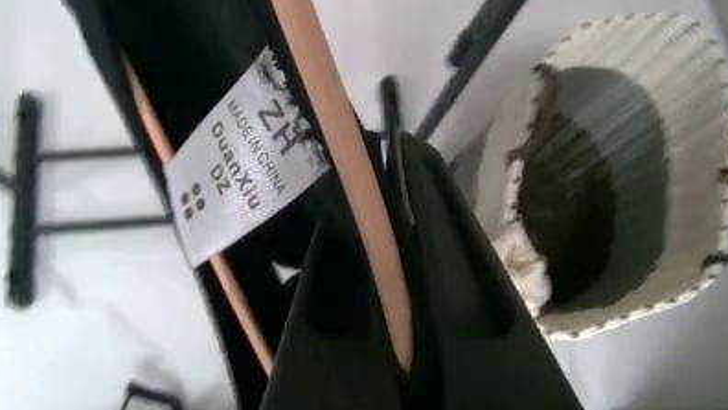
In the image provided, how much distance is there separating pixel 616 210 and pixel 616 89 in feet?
0.72

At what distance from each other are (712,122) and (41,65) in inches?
47.03

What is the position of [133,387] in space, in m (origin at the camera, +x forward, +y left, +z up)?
(1.037, 0.405, -0.317)

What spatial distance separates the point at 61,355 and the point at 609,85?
1.07 m

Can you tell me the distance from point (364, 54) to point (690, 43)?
0.61 m

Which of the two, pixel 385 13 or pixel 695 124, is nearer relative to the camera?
pixel 695 124

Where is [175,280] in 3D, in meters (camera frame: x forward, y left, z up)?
(1.098, 0.351, -0.138)

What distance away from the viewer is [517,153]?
76.2 centimetres

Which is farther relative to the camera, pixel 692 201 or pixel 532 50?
pixel 532 50

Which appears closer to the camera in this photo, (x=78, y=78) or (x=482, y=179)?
(x=482, y=179)

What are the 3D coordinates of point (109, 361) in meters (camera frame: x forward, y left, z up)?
(1.046, 0.452, -0.276)

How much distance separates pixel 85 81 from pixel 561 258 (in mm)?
1007

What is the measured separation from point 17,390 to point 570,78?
3.572 ft

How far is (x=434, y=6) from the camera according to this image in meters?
1.32

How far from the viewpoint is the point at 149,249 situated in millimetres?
1100

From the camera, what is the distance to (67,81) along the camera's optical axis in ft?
3.73

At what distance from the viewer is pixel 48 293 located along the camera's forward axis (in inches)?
41.20

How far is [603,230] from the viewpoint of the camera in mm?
1126

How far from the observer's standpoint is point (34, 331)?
1.03 m

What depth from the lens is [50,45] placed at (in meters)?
1.14

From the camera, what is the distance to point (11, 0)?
114.4cm
